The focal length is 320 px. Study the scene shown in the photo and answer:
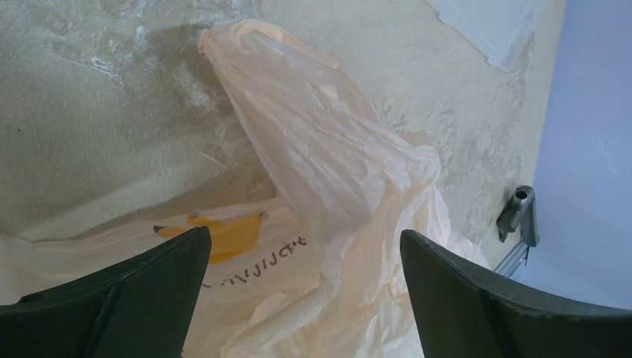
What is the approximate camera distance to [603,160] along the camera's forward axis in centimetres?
53.5

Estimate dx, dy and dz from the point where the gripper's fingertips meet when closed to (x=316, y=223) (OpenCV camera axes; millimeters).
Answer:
(6, -4, 9)

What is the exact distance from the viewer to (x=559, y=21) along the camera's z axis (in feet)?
1.57

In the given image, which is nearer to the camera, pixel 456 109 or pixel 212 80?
pixel 212 80

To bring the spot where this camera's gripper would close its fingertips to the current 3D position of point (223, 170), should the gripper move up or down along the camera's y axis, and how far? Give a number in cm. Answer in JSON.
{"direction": "up", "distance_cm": 3.1}

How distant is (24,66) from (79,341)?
12.5 centimetres

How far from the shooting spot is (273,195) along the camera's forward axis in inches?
9.07

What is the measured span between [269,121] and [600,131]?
2.003ft

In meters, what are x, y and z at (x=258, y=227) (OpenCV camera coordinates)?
(-0.035, 0.026, 0.182)

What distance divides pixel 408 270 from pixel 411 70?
211mm

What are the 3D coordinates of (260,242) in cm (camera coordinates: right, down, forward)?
(-3.4, 3.3, 17.8)

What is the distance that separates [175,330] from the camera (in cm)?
11.2

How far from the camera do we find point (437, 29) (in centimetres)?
29.6

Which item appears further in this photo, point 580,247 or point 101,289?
point 580,247

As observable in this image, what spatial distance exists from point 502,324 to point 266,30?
0.529 ft

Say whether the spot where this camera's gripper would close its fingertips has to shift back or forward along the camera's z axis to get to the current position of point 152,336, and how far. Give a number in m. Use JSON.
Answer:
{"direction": "back", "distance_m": 0.053}

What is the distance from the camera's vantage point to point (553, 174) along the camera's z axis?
1.976 feet

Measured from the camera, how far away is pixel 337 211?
157mm

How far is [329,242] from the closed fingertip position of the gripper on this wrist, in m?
0.02

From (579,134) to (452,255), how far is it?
60.3 centimetres

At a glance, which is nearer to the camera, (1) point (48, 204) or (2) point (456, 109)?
(1) point (48, 204)

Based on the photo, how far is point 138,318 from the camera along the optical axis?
0.09 meters

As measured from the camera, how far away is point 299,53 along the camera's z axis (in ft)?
0.55

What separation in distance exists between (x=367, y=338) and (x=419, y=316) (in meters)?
0.05

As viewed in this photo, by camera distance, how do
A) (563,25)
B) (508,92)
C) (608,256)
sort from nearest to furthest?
(508,92) → (563,25) → (608,256)

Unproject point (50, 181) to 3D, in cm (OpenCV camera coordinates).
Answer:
(-12.5, 0.0, 14.6)

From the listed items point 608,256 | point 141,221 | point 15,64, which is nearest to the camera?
point 15,64
